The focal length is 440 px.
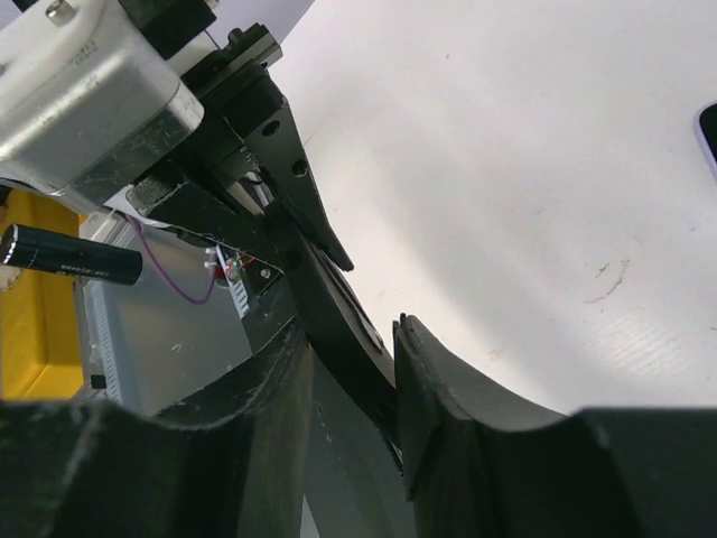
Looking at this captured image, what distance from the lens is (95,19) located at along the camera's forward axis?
0.311 ft

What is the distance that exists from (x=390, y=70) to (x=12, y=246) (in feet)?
1.988

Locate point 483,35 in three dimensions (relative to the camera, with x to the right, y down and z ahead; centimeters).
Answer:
(13.9, -26.7, 48.6)

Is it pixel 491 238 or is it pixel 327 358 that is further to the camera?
pixel 491 238

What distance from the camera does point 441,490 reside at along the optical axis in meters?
0.062

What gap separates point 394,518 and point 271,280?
0.325 m

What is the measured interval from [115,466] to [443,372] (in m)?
0.071

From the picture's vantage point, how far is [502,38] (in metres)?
0.471

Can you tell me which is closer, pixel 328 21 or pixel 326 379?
pixel 326 379

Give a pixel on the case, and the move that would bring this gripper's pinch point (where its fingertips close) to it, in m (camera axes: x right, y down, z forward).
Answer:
[331, 313], offset (-0.008, -0.005, -0.014)

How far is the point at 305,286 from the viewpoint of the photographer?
0.143 m

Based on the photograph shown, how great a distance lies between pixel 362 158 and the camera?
21.78 inches

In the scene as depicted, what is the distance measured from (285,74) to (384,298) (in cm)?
42.1

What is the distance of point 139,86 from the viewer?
0.099 meters

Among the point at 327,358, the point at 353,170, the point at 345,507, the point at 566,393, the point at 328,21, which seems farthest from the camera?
the point at 328,21

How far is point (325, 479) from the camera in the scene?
1.596 feet

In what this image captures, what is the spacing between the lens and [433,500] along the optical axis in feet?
0.227

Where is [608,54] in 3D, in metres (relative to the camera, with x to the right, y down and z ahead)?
(0.232, -0.203, 0.402)
